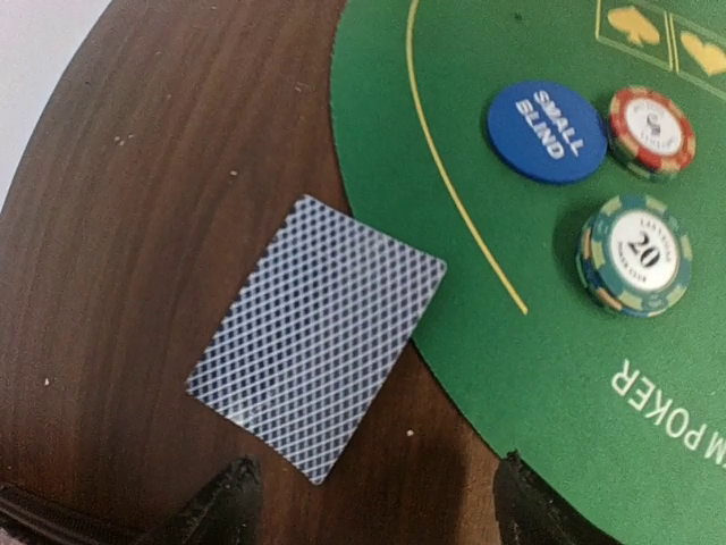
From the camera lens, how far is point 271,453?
0.124 meters

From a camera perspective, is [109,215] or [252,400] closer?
[252,400]

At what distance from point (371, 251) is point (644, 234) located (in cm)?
9.3

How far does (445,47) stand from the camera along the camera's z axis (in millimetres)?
148

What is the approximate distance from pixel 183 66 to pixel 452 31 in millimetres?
154

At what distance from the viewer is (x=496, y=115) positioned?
13.2 cm

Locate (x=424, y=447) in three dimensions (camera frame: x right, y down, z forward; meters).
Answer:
(0.017, 0.053, 0.116)

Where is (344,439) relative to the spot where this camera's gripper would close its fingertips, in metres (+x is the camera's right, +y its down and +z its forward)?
(-0.011, -0.001, 0.025)

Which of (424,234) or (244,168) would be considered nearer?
(424,234)

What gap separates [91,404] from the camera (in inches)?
5.60

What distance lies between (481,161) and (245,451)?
0.450 feet

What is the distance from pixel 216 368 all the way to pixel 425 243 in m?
0.089

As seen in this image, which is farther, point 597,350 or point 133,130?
point 133,130

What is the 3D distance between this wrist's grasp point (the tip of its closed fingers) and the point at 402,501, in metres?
0.029

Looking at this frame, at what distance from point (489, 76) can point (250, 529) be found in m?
0.182

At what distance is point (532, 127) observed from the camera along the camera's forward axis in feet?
0.419

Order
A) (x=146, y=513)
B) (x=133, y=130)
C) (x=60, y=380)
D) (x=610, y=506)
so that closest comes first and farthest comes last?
1. (x=610, y=506)
2. (x=146, y=513)
3. (x=60, y=380)
4. (x=133, y=130)

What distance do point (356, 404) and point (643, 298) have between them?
9.8cm

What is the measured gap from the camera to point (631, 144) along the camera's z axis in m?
0.113

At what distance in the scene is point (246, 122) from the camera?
16.0 centimetres

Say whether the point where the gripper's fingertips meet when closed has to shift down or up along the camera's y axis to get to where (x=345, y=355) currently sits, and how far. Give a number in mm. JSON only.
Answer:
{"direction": "up", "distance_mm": 29}

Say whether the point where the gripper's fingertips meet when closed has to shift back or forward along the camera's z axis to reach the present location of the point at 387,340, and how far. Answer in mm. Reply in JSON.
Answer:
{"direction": "forward", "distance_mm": 28}

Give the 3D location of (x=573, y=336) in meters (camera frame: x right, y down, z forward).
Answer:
(0.065, 0.017, 0.113)

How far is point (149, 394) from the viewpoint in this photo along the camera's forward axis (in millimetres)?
138

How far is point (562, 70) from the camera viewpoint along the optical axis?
0.136 metres

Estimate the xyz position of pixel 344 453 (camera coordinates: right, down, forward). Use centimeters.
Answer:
(-1.0, 5.7, 12.0)

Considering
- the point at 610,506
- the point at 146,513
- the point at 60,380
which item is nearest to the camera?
the point at 610,506
